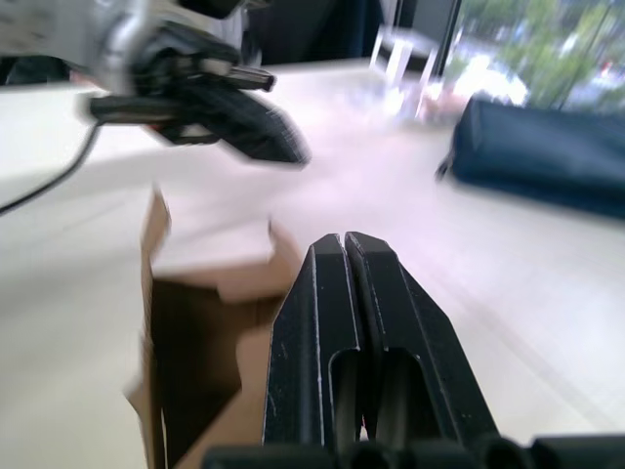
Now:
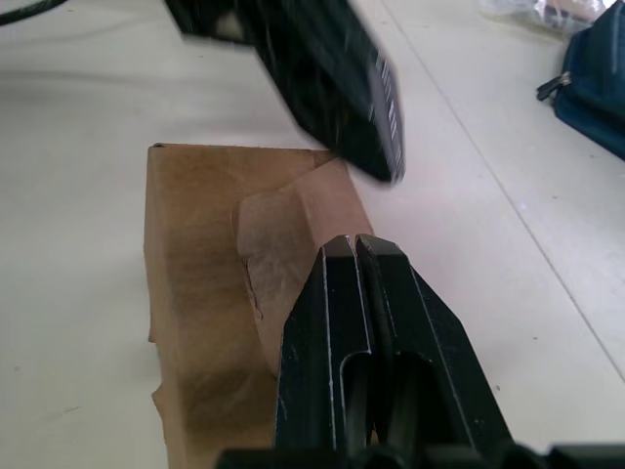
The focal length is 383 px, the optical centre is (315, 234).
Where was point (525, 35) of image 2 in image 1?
[418, 136]
